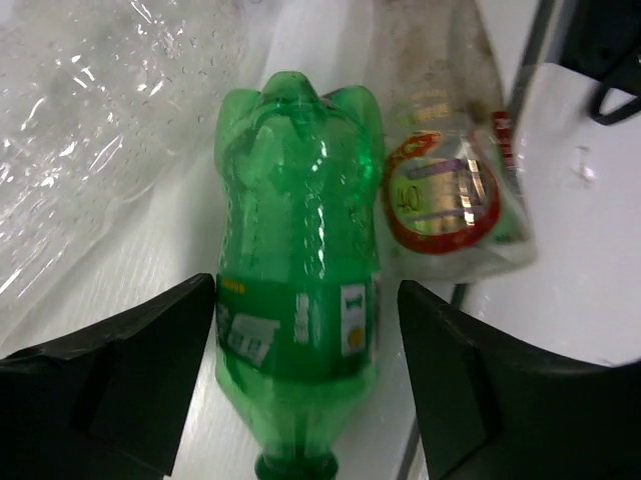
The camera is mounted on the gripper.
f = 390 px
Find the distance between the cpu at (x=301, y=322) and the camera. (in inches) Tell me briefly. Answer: No cpu in view, so I can't say.
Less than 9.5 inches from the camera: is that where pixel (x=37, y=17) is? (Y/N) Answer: Y
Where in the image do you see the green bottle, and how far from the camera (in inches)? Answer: (x=298, y=300), 4.7 inches
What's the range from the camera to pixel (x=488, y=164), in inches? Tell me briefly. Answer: The estimated depth of pixel (x=488, y=164) from the camera is 5.5 inches.
